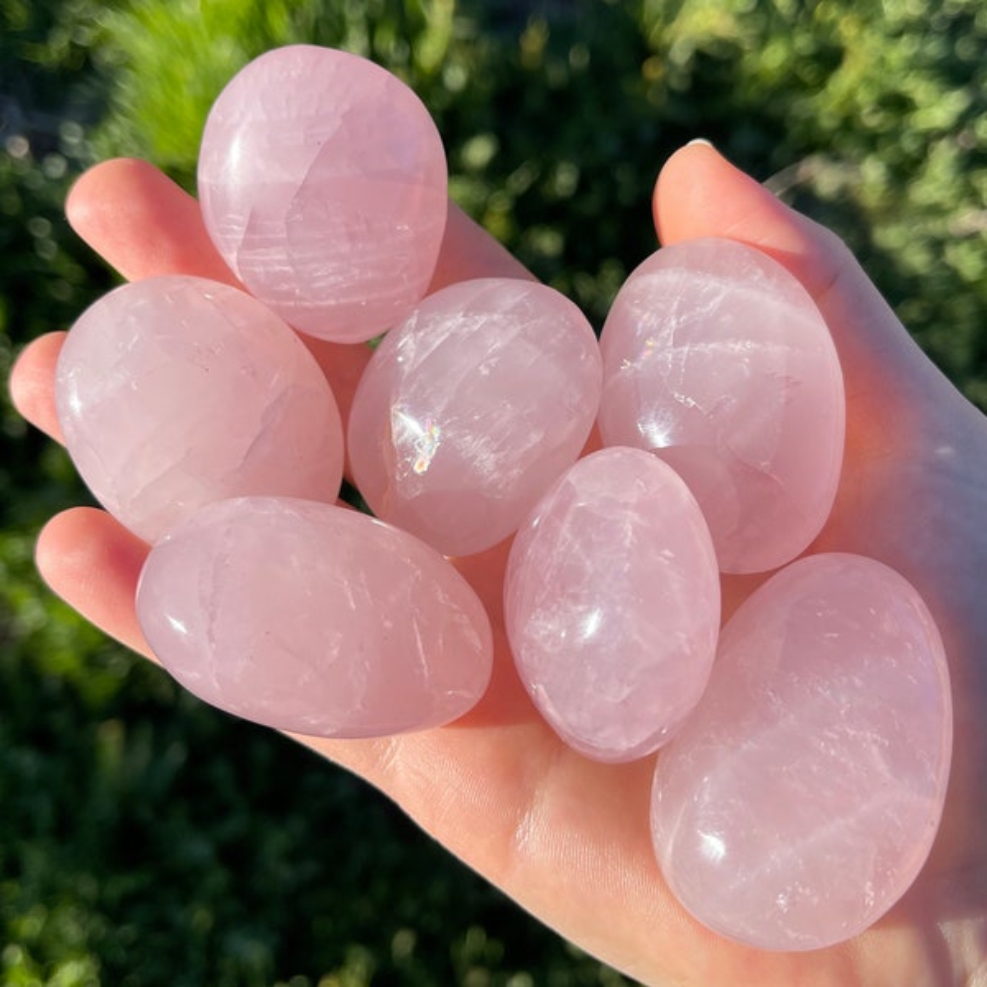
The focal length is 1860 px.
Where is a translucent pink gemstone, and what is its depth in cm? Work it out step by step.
Position in the image: (810, 759)
Edges: (747, 943), (875, 561)
Span in pixels = sqrt((875 - 747)^2 + (943 - 561)^2) = 403 px
Real span: about 5.8 cm
Depth = focal length * real span / span in pixels = 1860 * 5.8 / 403 = 26.8 cm
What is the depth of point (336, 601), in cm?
26.9
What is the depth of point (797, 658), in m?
0.271
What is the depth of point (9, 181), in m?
0.372
